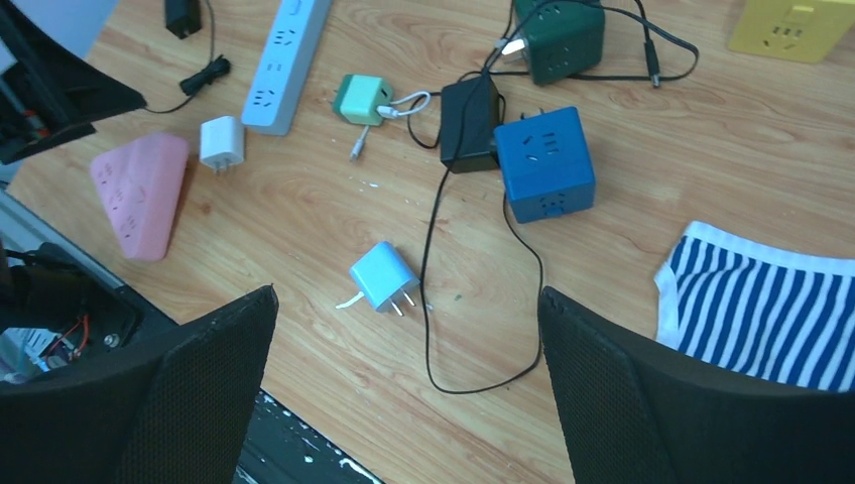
Applying a synthetic depth-of-field filter focused right near the lens, which would lose less detail, the blue cube socket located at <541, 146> or the white charger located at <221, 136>?
[A] the white charger
[B] the blue cube socket

[B]

Sorting items by how far they are from the camera, farthest first, does the blue cube socket come after the white charger?
[A] yes
[B] no

[A]

Dragging a cursor across the photo from the right edge to the left edge, which would it pass first, the blue cube socket or the white charger?
[A] the blue cube socket
[B] the white charger

[A]

Explaining to a person looking back at the camera: is the white charger on their left or right relative to the blue cube socket?
[A] left
[B] right

[B]

Is the right half of the image free of the part of the striped cloth located at <755, 299>?
[A] no
[B] yes

[A]

With pixel columns counted from the left edge, is the striped cloth located at <755, 299>'s column minus the centre column positive or negative?
[A] negative
[B] positive

[B]

